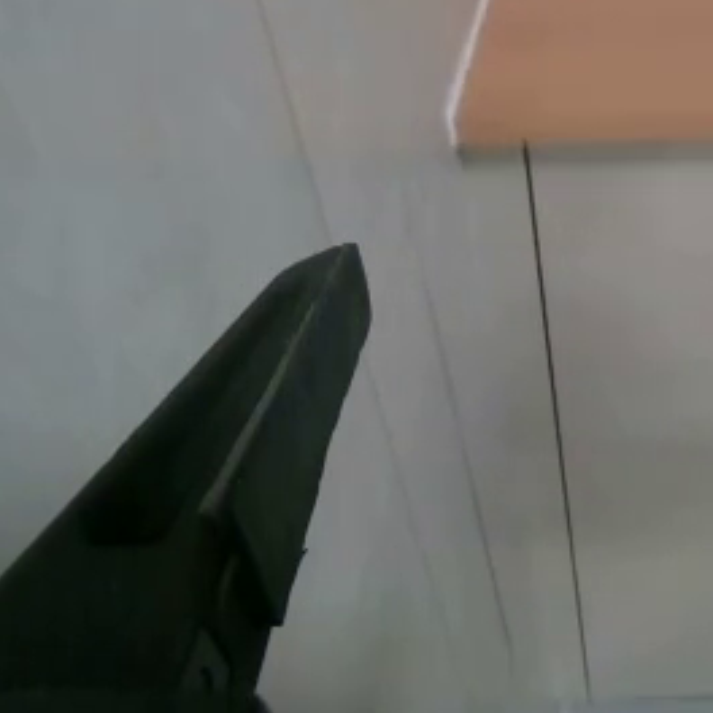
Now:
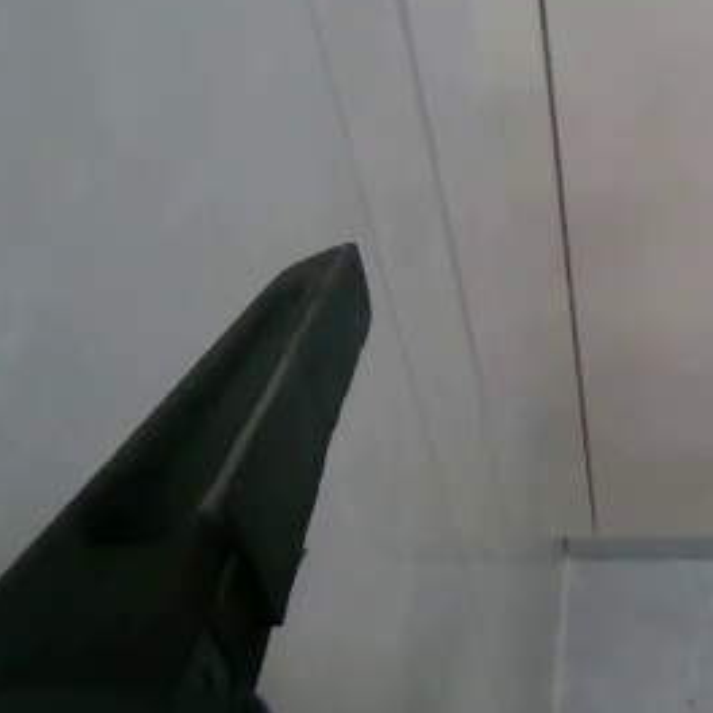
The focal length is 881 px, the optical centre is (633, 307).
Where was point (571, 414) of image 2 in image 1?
[563, 616]
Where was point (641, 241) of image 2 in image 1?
[615, 517]
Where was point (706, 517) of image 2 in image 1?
[672, 675]
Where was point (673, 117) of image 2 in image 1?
[637, 450]
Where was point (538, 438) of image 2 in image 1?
[538, 639]
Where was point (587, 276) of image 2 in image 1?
[574, 537]
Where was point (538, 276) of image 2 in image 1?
[537, 540]
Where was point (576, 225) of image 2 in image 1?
[566, 509]
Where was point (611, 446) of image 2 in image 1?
[595, 634]
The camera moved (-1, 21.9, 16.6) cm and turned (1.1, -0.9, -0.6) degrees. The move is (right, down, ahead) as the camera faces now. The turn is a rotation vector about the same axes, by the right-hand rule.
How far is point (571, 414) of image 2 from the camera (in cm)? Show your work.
In image 1: (563, 616)
Lens distortion: small
Corrected for the turn = (563, 616) rotated by (-1.1, 0.9, 0.6) degrees = (573, 634)
Shift in y = 634 - 414 = 220 px
Pixels from centre = 634 - 307 = 327 px
Depth = (focal length × move down - pixels from centre × move ahead) / shift = (881 × 21.9 - 327 × 16.6) / 220 = (19293.9 - 5428.2) / 220 = 13865.7 / 220 = 63.0 cm
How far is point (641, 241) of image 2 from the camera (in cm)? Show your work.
In image 1: (615, 517)
Lens distortion: small
Corrected for the turn = (615, 517) rotated by (-1.1, 0.9, 0.6) degrees = (626, 535)
Shift in y = 535 - 241 = 294 px
Pixels from centre = 535 - 307 = 228 px
Depth = (focal length × move down - pixels from centre × move ahead) / shift = (881 × 21.9 - 228 × 16.6) / 294 = (19293.9 - 3784.8) / 294 = 15509.1 / 294 = 52.8 cm
